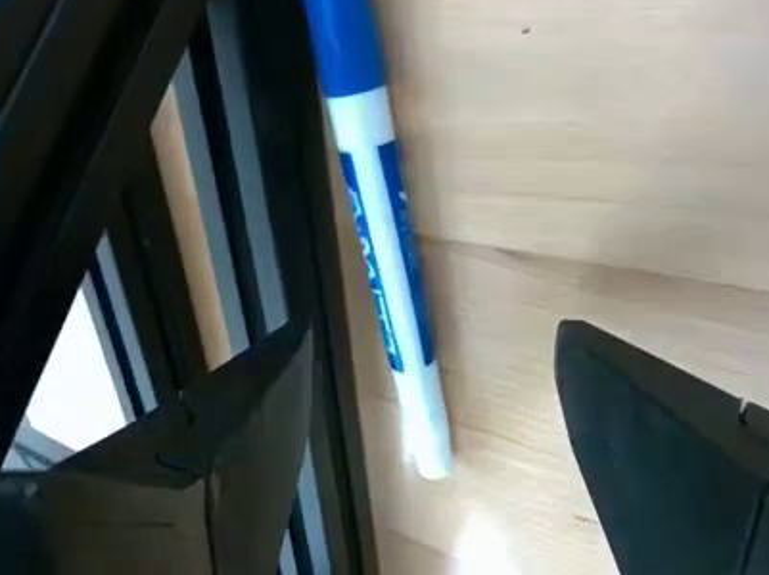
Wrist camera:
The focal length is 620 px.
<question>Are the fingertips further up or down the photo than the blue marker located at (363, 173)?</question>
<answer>down</answer>
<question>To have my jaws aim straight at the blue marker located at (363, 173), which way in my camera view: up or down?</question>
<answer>up</answer>
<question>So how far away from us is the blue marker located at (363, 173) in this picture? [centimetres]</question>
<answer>11.5</answer>
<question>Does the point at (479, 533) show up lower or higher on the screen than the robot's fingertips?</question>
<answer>lower</answer>
